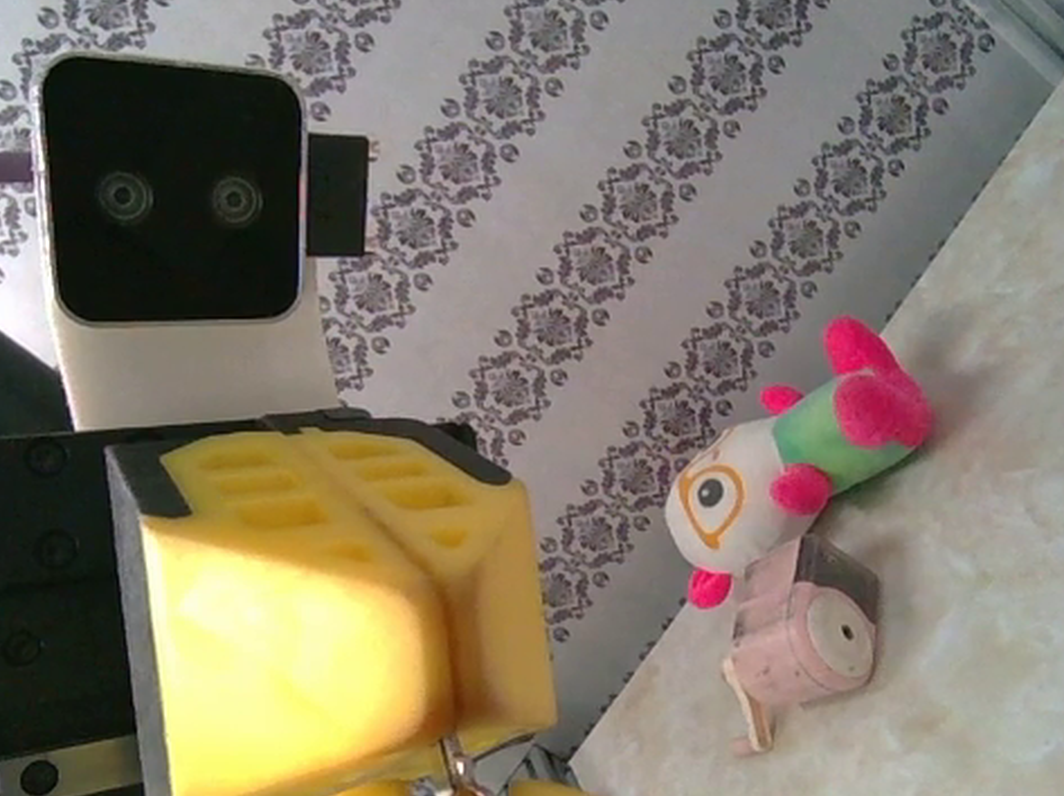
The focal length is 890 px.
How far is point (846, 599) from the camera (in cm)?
49.1
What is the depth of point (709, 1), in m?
0.677
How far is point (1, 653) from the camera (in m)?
0.141
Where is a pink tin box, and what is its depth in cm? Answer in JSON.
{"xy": [806, 614], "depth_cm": 47.4}
